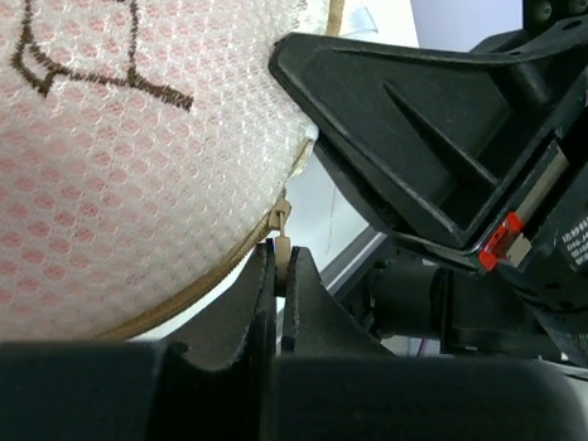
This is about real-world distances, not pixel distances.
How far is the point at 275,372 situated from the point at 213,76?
3.95 inches

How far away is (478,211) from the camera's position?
0.486 ft

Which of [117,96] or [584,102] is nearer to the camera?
[117,96]

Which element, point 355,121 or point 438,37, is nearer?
point 355,121

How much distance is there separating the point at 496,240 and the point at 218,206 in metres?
0.09

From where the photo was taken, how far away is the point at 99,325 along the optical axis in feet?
0.41

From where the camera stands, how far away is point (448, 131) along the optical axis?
15.6 centimetres

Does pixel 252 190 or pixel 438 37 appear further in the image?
pixel 438 37

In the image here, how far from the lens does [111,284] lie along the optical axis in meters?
0.12

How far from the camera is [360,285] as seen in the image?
41.5cm

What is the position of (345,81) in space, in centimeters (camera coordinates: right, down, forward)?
(1.5, -4.1, 14.1)

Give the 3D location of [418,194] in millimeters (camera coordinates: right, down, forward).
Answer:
(37, -8, 147)

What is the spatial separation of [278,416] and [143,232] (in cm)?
9.7

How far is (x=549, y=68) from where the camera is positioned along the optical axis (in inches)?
6.48

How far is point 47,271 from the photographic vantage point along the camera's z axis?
11.2cm

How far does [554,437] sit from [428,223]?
0.12 m

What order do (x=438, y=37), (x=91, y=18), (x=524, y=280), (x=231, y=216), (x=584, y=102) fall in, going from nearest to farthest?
(x=91, y=18)
(x=231, y=216)
(x=584, y=102)
(x=524, y=280)
(x=438, y=37)

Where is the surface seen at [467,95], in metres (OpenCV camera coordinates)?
(0.057, -0.041, 0.158)

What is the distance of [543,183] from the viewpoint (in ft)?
0.51

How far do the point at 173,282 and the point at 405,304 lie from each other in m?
0.30

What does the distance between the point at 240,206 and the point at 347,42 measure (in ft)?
0.18

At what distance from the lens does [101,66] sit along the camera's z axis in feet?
0.35

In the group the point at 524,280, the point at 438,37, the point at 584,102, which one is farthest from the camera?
the point at 438,37
